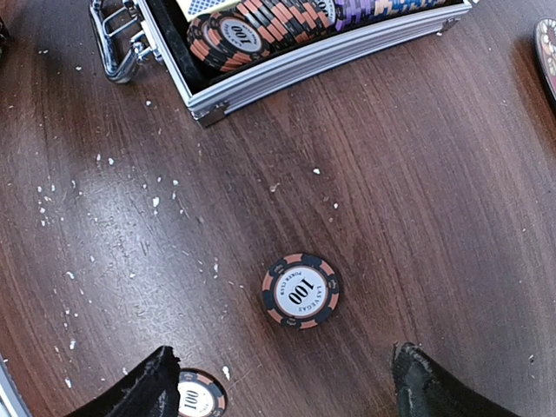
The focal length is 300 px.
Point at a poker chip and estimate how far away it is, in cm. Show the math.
Pixel: (300, 284)
Opposite edges: (262, 291), (339, 291)
Size in pixels = 339 - 262 = 77 px
Physical size ≈ 4.0 cm
Depth = focal length * physical size / size in pixels = 300 * 4.0 / 77 = 15.6 cm
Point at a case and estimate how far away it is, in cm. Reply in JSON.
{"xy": [211, 95], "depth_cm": 12.7}
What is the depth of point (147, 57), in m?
0.14
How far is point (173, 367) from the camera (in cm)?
8.8
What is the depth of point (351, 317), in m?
0.15
